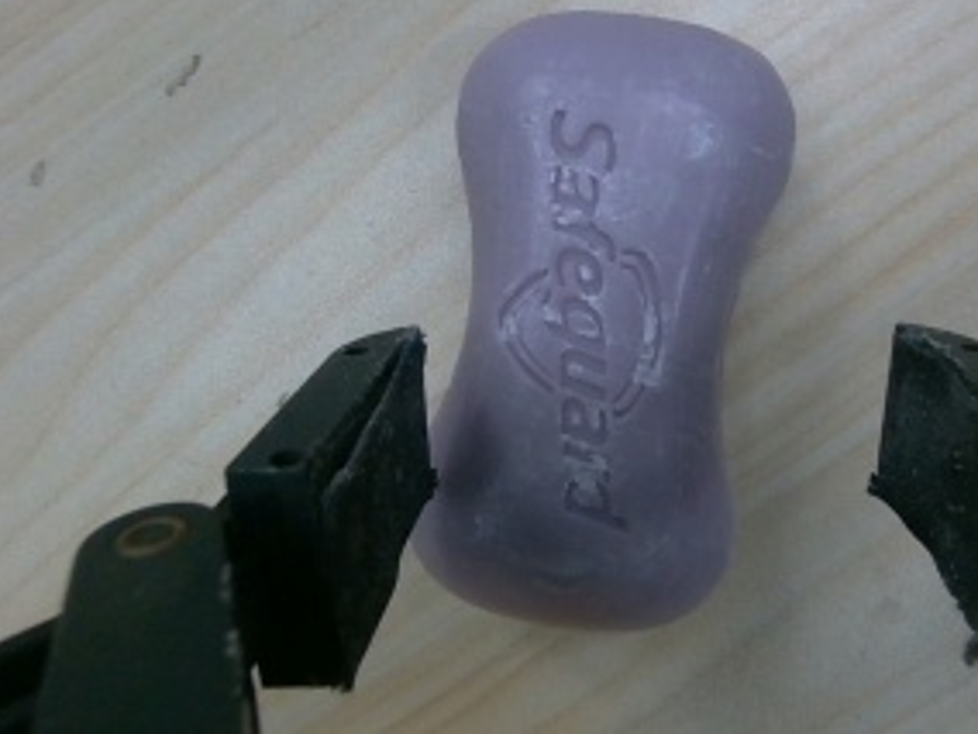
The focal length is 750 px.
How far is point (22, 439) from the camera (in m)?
0.14
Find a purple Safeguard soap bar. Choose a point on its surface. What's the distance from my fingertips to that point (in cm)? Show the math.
Where the fingertips would meet: at (663, 370), depth ≈ 11.4 cm
Purple Safeguard soap bar: at (628, 122), depth ≈ 10.5 cm
Ahead = object depth − fingertip depth = 10.5 − 11.4 = -0.9 cm
Right of the fingertips ≈ -0.6 cm
Down from the fingertips ≈ -3.5 cm
Total distance = √(ahead² + right² + down²) = √((-0.9)² + (-0.6)² + (-3.5)²) = 3.7 cm
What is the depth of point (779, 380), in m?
0.14
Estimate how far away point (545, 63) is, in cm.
10.7
